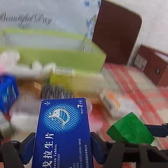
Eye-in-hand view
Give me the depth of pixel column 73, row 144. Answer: 4.5 inches
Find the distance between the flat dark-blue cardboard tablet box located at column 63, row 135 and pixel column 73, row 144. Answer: 0.5 inches
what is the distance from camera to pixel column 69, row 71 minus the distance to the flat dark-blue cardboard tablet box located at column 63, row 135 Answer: 7.4 inches
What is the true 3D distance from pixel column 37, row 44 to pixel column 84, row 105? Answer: 14.2 inches
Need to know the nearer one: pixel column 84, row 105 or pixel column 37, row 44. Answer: pixel column 84, row 105
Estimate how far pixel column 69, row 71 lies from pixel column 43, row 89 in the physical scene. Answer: 2.6 inches
